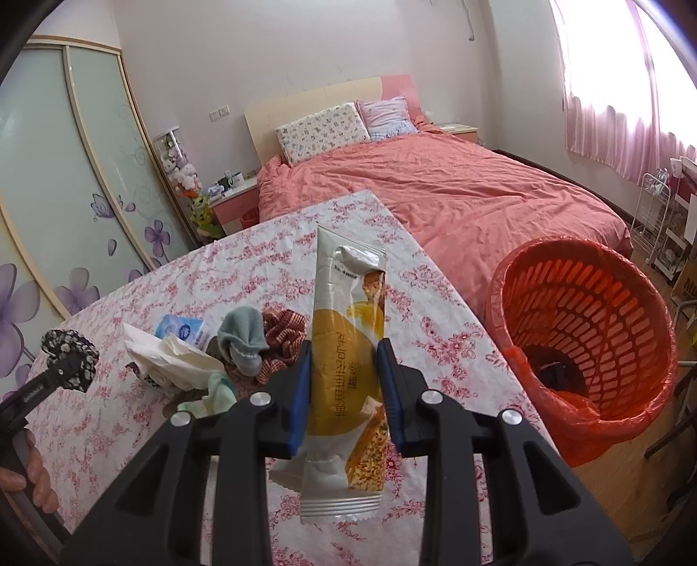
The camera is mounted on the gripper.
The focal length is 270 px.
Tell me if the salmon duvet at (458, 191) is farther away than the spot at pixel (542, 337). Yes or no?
Yes
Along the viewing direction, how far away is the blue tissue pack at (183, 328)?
About 27.0 cm
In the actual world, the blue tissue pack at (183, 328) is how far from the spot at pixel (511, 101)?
About 322.4 cm
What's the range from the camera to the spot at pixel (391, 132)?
About 185.9 cm
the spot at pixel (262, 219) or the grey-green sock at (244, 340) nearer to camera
The grey-green sock at (244, 340)
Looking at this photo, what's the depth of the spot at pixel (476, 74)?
About 192.8 cm
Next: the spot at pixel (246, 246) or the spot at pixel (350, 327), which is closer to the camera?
The spot at pixel (350, 327)
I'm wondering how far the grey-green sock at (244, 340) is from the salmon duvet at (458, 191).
About 105.2 cm
